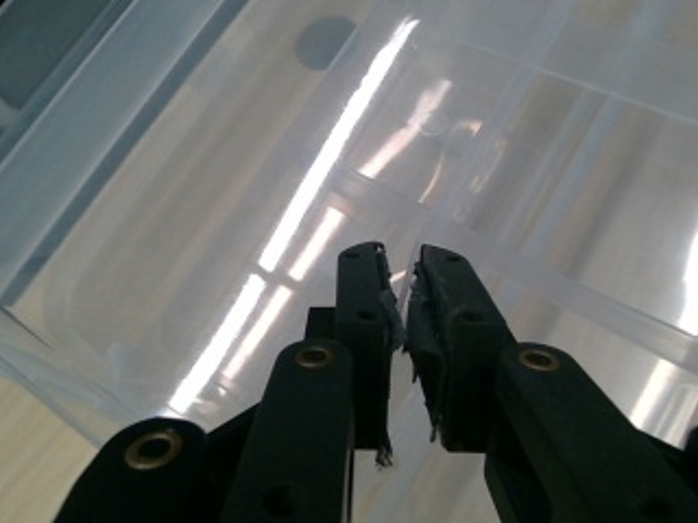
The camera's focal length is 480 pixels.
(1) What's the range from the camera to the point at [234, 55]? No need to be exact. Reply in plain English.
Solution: The depth is 36 cm.
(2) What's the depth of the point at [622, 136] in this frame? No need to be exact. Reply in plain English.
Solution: I'd estimate 28 cm.
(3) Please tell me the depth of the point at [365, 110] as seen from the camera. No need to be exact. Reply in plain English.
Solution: It's 32 cm away.
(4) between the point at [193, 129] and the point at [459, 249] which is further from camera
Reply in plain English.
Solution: It's the point at [193, 129].
